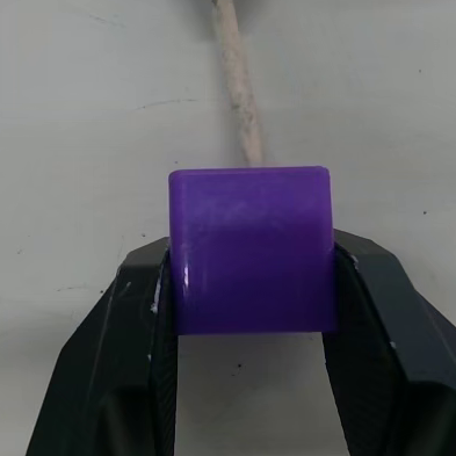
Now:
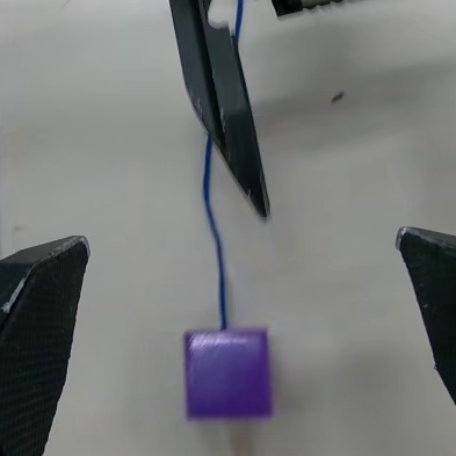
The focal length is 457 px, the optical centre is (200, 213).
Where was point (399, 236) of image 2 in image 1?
on the gripper
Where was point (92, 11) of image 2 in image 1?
out of view
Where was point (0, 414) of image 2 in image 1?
on the gripper
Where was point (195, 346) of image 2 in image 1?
moved
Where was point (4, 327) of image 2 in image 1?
on the gripper
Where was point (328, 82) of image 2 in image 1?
out of view
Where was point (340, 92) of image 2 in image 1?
out of view
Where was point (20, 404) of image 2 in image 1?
on the gripper
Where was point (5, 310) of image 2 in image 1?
on the gripper
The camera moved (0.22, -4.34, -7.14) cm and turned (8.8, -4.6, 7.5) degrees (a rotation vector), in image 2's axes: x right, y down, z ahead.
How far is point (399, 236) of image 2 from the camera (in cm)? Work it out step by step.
Same point in image 1: it moves with the camera, so can't triangulate
Estimated depth ≈ 10.6 cm
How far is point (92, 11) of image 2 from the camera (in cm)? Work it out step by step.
Same point in image 1: out of view, so can't triangulate
Estimated depth ≈ 24.7 cm
